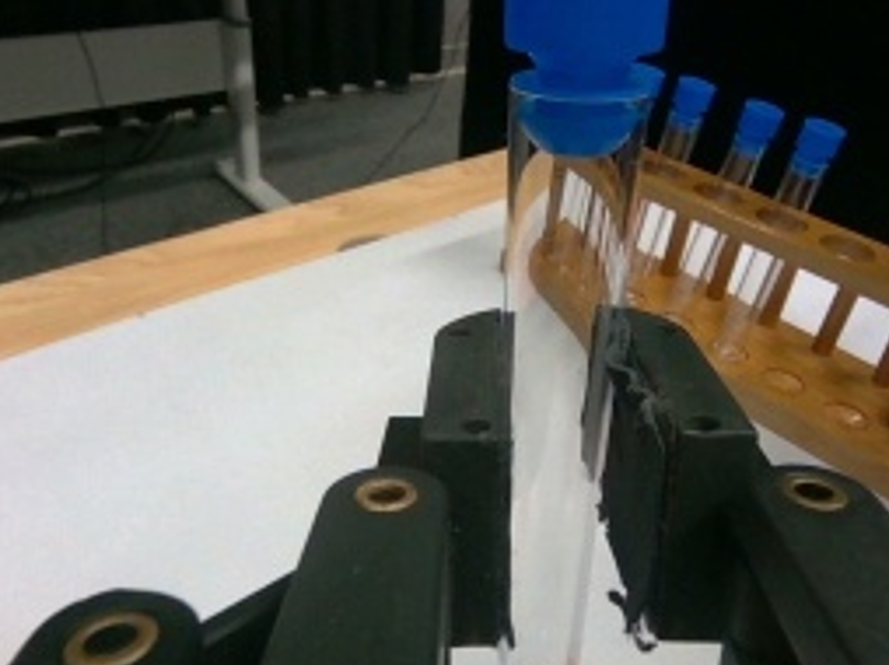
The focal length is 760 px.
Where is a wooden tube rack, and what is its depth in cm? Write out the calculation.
Position in the image: (887, 428)
Edge pixels: (771, 429), (852, 231)
Apparent size = sqrt((852 - 771)**2 + (429 - 231)**2) = 214 px
True size ~ 9.2 cm
Depth = focal length * true size / apparent size = 760 * 9.2 / 214 = 32.7 cm
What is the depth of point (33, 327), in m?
0.382
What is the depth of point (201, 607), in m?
0.243
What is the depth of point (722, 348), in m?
0.366
